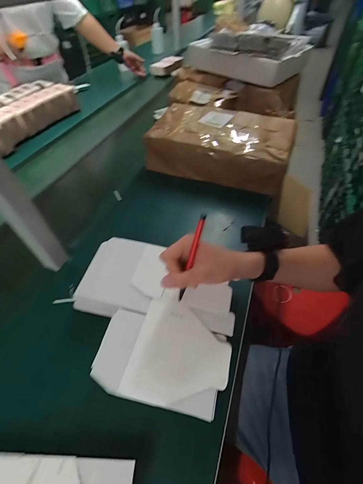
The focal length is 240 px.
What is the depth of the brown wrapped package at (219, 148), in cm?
71.9
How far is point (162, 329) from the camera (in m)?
0.39
